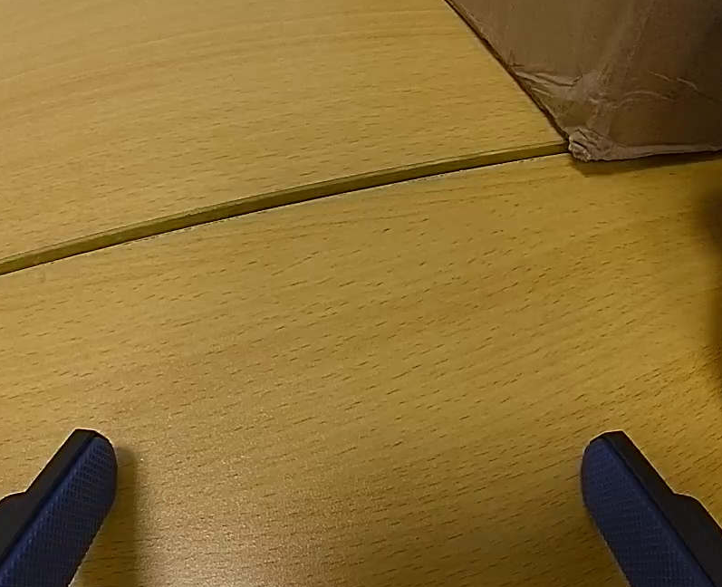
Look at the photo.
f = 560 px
Input: Which of the spot at x=625, y=331 or the spot at x=657, y=526 is the shorter distance from the camera? Tell me briefly.
Output: The spot at x=657, y=526 sits closer.
Input: Looking at this photo, is the spot at x=444, y=33 farther from the camera than the spot at x=328, y=240?
Output: yes
Input: Is the spot at x=599, y=582 more in the foreground than the spot at x=446, y=93?
Output: yes
Input: what is distance of the spot at x=526, y=429 to the camera
Tell me briefly.
Output: Somewhere near 122 mm.
